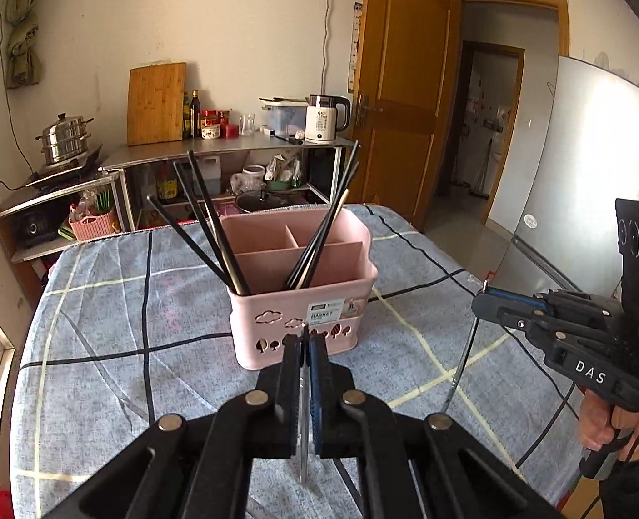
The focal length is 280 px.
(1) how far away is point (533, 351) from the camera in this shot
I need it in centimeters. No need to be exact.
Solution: approximately 33 cm
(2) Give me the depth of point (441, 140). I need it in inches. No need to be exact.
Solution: approximately 66 in
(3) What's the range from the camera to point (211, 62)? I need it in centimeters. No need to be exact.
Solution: approximately 114 cm
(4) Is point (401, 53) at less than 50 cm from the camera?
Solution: no
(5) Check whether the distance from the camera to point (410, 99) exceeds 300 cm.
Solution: no
